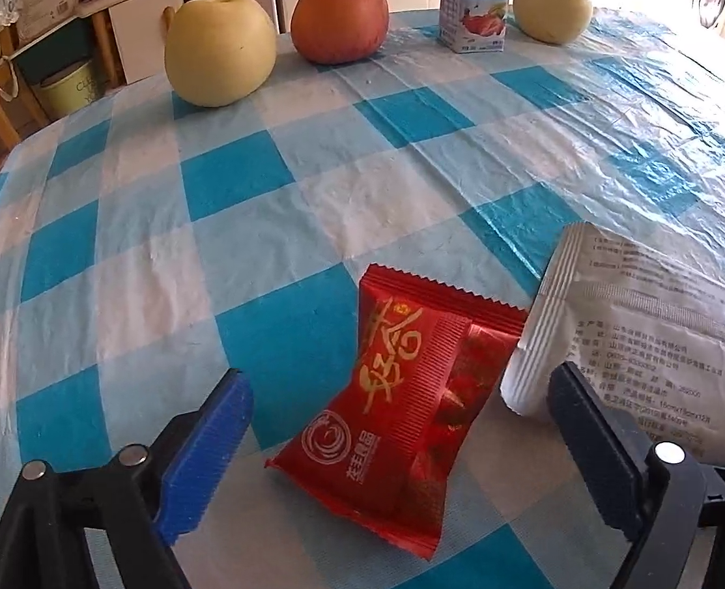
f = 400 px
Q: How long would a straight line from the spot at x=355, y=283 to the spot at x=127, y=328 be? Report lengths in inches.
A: 3.8 inches
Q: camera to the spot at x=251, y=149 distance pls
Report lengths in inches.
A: 8.1 inches
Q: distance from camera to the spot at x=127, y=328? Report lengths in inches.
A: 5.7 inches
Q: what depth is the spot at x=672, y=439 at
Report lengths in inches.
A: 3.5 inches
